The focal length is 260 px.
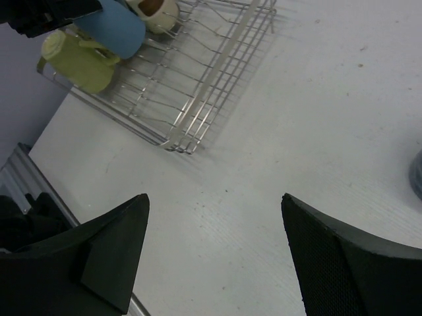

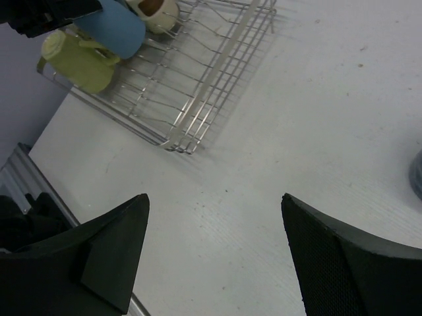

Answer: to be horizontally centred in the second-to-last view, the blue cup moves right.
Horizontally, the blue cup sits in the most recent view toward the left.
